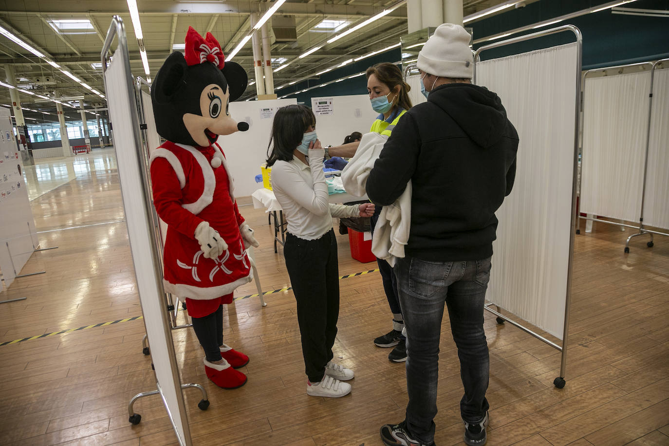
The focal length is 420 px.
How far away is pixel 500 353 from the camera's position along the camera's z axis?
244 cm

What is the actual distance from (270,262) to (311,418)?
265 centimetres

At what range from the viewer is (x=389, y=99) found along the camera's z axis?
2.04 metres

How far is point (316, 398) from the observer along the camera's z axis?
2145 millimetres

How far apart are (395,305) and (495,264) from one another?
0.67 metres

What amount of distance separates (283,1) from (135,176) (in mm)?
6111

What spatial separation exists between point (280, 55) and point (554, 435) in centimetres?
1611

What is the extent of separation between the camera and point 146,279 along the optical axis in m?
1.51

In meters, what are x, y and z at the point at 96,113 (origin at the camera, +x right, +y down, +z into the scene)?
(-19.61, -9.03, 34.69)

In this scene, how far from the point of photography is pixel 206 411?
2.11m

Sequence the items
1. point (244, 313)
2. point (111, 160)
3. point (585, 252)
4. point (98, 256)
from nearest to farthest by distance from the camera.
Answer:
point (244, 313) < point (585, 252) < point (98, 256) < point (111, 160)

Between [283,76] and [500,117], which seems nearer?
[500,117]

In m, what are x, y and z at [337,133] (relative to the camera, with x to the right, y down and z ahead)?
(0.05, -1.75, 8.22)

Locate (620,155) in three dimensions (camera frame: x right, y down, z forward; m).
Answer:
(3.04, -0.72, 4.48)

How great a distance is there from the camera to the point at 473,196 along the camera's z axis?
4.55 ft

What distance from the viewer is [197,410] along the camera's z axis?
6.96 feet

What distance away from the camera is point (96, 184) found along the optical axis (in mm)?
12664

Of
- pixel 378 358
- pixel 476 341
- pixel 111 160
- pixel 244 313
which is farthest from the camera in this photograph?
pixel 111 160

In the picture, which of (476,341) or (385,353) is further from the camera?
(385,353)

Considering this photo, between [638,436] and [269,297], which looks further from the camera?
[269,297]

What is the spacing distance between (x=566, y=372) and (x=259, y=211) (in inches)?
225

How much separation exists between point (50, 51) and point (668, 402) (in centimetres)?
1735

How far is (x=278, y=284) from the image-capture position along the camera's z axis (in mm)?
3875
